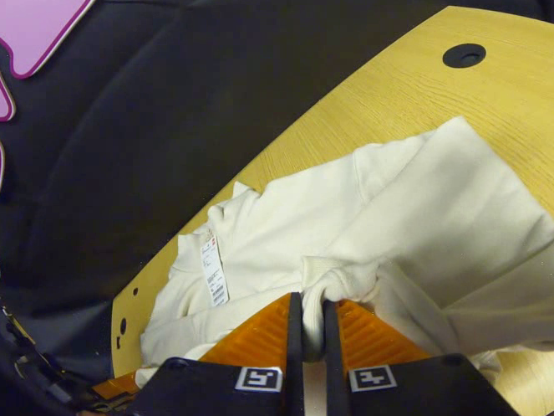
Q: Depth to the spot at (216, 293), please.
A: 29.8 centimetres.
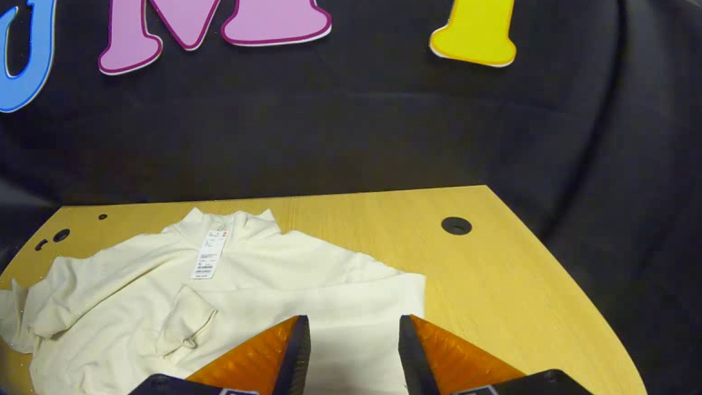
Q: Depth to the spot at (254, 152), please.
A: 48.3 centimetres.
